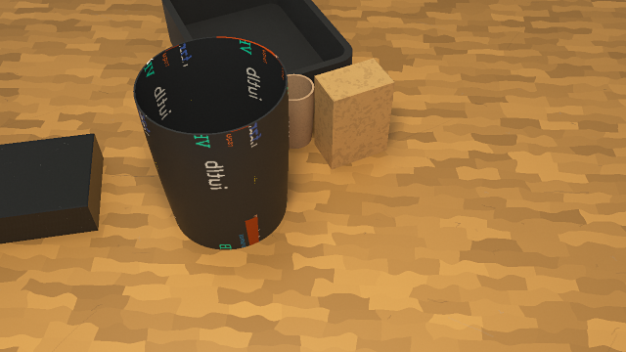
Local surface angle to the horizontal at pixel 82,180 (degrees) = 0
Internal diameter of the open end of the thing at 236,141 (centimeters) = 9.1
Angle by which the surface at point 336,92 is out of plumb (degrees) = 90
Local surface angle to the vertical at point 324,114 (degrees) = 0
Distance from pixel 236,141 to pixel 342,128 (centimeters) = 12.3
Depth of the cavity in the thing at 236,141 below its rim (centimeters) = 11.4
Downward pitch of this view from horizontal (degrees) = 48
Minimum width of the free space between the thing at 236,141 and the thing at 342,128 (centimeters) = 3.7
